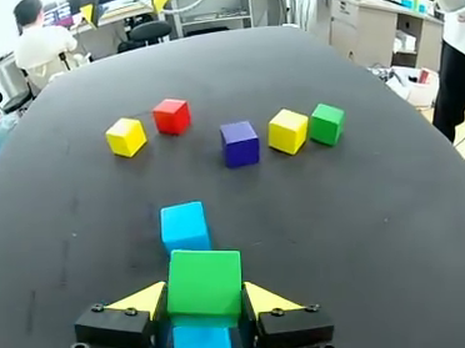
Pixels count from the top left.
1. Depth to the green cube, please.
10.6 cm
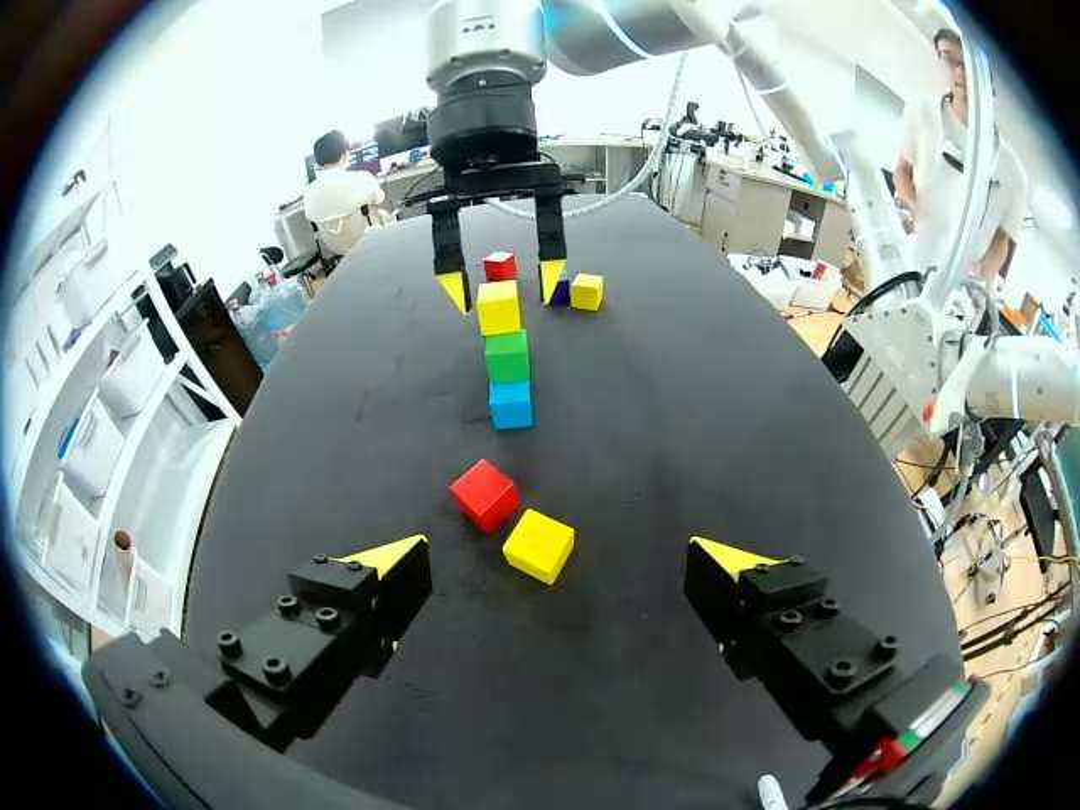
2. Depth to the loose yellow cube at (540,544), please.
19.2 cm
